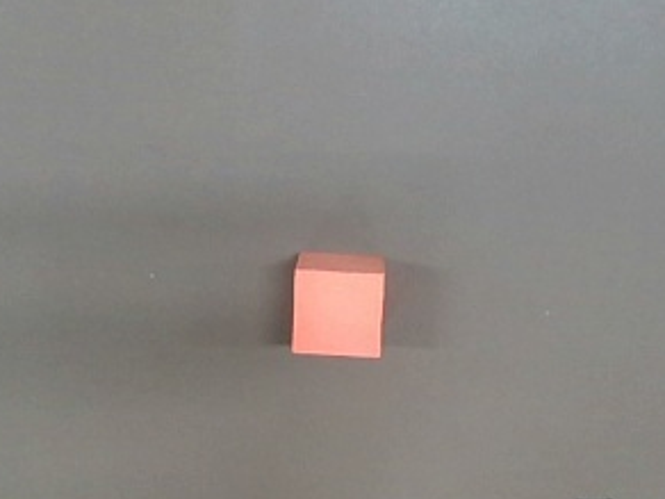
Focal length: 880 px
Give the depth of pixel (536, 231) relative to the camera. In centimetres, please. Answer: 65.2 centimeters
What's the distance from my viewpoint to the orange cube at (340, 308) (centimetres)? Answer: 61.0 centimeters
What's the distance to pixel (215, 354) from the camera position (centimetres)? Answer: 68.0 centimeters
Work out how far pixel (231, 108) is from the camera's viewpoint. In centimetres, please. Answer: 64.1 centimeters
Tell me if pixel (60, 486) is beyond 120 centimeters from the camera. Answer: no
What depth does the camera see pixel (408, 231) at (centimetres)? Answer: 65.6 centimeters
